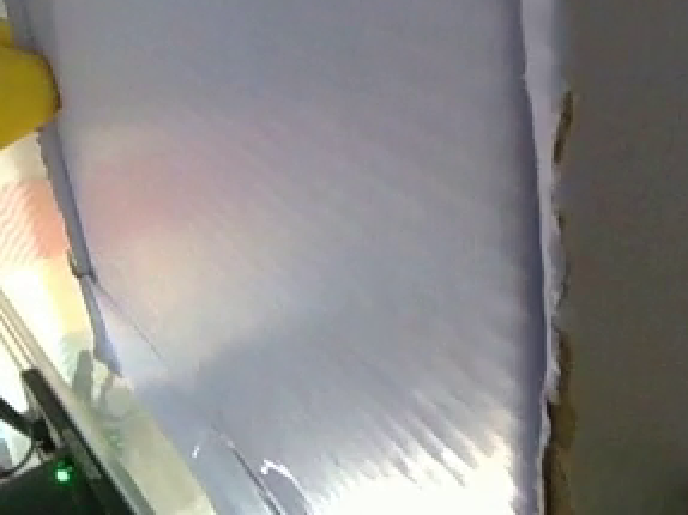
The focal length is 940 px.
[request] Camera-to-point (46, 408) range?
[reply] 58.5 cm
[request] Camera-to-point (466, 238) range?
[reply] 9.0 cm
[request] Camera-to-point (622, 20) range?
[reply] 7.2 cm
